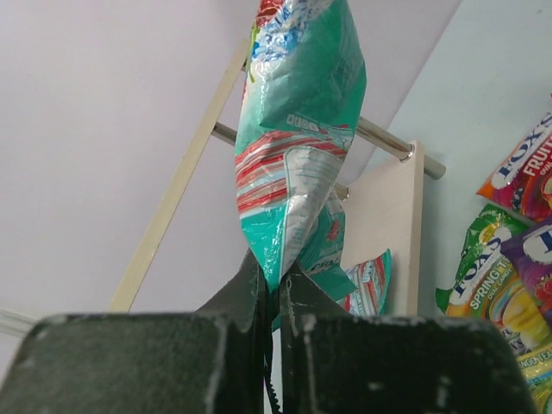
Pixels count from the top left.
Is there a teal candy bag in this image? (yes/no)
=> Yes
